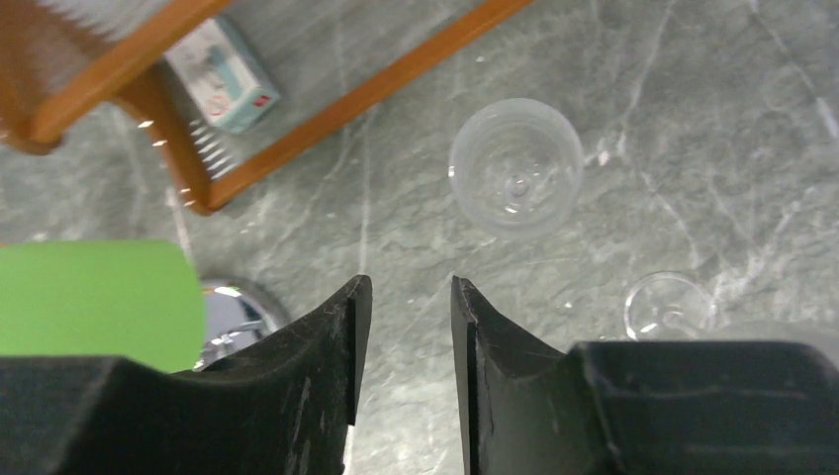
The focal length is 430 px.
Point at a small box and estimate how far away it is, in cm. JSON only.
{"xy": [220, 71], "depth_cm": 36.5}
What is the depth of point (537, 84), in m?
0.359
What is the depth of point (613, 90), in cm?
34.6
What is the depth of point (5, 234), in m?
0.485
